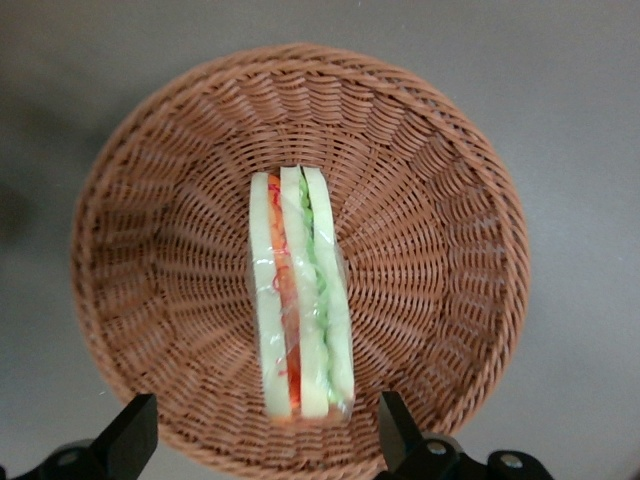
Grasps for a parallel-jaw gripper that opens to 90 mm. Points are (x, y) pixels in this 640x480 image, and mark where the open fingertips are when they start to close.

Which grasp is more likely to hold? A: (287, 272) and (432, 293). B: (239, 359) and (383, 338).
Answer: B

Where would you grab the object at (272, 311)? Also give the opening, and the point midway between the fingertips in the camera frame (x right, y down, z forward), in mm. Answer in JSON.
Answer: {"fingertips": [[235, 313], [371, 305]], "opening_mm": 74, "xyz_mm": [-11, 35, 209]}

